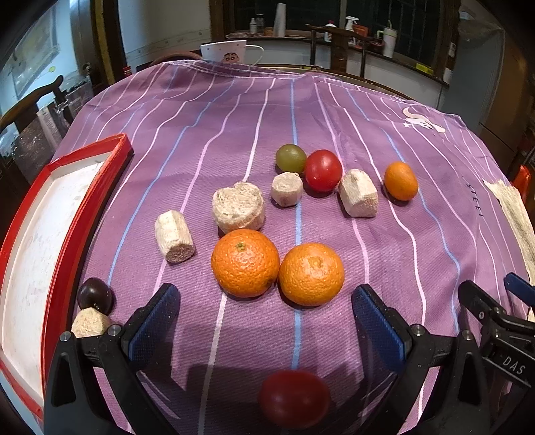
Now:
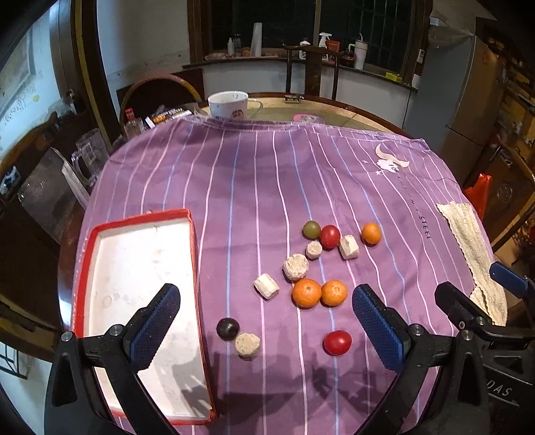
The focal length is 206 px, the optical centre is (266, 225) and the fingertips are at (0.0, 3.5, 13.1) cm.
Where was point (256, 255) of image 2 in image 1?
[186, 189]
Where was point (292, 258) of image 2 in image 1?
[230, 189]
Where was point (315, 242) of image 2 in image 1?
[291, 175]
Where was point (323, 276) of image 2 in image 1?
[299, 236]
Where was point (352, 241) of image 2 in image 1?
[363, 177]
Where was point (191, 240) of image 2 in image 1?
[107, 167]
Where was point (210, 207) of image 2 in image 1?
[160, 136]
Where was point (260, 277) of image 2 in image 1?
[163, 213]
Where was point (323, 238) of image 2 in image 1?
[308, 170]
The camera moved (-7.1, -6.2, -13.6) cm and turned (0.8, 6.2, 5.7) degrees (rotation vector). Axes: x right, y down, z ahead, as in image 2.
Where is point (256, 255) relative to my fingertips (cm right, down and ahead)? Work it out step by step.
Match in image 1: (186, 189)
Lens distortion: small
Corrected for the turn = (186, 189) rotated by (-0.8, -6.2, -5.7) degrees = (156, 200)
Disparity in x = 156 - 256 = -100 px
Pixels from centre = 156 - 266 = -110 px
Depth = (focal length · move right - pixels from centre · move ahead) / disparity = (206 · (-7.1) - (-110) · (-13.6)) / (-100) = (-1462.6 - 1496) / (-100) = -2958.6 / (-100) = 29.6 cm
Right of the camera = (x - centre x) · depth / focal length = (256 - 266) · 29.6 / 206 = -1.4 cm
Down from the camera = (y - centre y) · depth / focal length = (255 - 225) · 29.6 / 206 = 4.3 cm
Offset = (right, down, depth) - fingertips = (-1.4, 4.3, 29.6) - (0.0, 3.5, 13.1) = (-1.4, 0.8, 16.5) cm
Would the fingertips close on that exact spot? no
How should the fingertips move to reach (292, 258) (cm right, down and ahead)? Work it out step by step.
Match in image 1: (230, 189)
Lens distortion: small
Corrected for the turn = (230, 189) rotated by (-0.8, -6.2, -5.7) degrees = (203, 196)
Disparity in x = 203 - 292 = -89 px
Pixels from centre = 203 - 266 = -63 px
Depth = (focal length · move right - pixels from centre · move ahead) / disparity = (206 · (-7.1) - (-63) · (-13.6)) / (-89) = (-1462.6 - 856.8) / (-89) = -2319.4 / (-89) = 26.1 cm
Right of the camera ≈ 3.4 cm
Down from the camera ≈ 4.3 cm
Offset = (right, down, depth) - fingertips = (3.4, 4.3, 26.1) - (0.0, 3.5, 13.1) = (3.4, 0.8, 13.0) cm
Would the fingertips close on that exact spot? no
